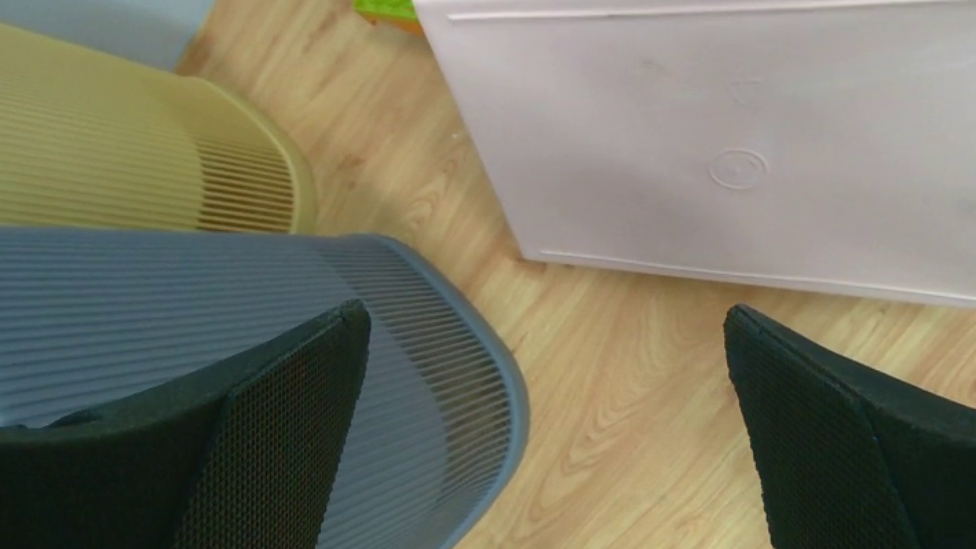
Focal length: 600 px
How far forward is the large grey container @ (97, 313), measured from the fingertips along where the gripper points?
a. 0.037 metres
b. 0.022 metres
a.
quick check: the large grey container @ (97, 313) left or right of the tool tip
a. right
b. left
b.
